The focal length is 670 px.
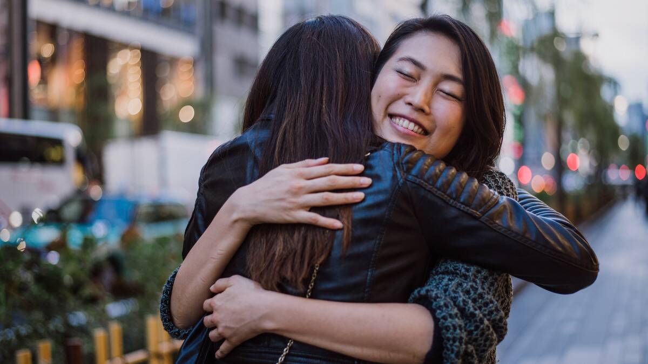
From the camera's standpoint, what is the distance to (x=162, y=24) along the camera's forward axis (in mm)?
36406

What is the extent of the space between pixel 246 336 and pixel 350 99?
2.29 ft

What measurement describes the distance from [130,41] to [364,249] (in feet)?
116

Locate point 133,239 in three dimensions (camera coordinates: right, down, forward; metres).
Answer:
(-2.22, 0.67, 7.82)

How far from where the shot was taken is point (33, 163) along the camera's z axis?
18938mm

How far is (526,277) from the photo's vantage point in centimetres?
180

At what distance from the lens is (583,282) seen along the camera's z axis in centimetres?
186

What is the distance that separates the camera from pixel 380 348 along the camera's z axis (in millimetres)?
1694

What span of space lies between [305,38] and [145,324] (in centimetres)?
454

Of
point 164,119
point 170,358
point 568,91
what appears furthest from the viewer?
point 164,119

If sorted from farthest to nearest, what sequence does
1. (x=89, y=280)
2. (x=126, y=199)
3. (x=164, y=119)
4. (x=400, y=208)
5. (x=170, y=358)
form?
(x=164, y=119)
(x=126, y=199)
(x=89, y=280)
(x=170, y=358)
(x=400, y=208)

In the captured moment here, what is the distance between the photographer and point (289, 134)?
182 centimetres

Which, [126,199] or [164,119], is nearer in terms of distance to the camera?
[126,199]

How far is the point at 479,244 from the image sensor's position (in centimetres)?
170

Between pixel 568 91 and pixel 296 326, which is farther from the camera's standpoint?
pixel 568 91

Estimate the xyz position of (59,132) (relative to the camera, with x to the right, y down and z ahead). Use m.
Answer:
(-8.01, -1.49, 20.34)

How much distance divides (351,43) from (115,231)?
10.8 metres

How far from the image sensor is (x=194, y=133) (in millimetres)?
33406

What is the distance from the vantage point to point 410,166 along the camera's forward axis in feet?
5.57

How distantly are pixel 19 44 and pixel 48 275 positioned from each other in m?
1.92

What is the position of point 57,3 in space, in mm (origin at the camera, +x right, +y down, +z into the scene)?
(-12154, -8152, 30609)

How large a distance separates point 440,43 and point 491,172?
1.41 ft

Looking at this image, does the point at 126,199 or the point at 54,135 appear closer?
the point at 126,199
